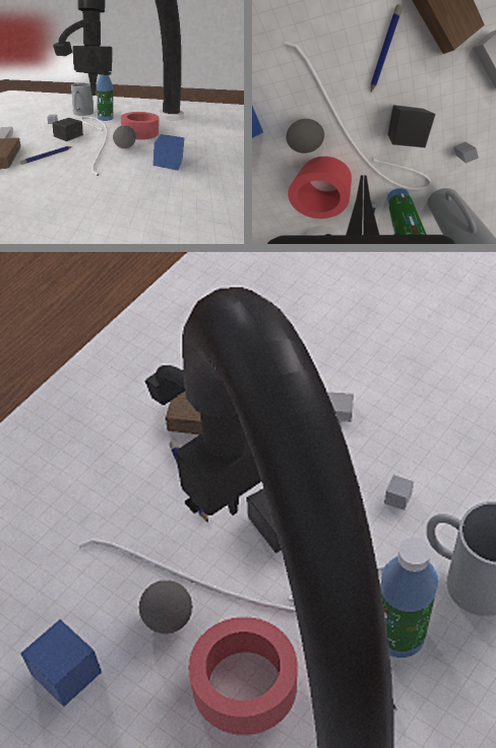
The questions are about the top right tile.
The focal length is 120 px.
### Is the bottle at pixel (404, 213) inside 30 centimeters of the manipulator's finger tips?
Yes.

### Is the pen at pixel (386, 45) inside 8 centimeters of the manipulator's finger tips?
No.

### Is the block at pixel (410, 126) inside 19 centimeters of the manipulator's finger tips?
Yes.

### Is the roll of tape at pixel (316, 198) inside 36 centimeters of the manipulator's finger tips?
Yes.

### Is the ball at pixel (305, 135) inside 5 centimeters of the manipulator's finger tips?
No.

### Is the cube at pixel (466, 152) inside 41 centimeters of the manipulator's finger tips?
Yes.

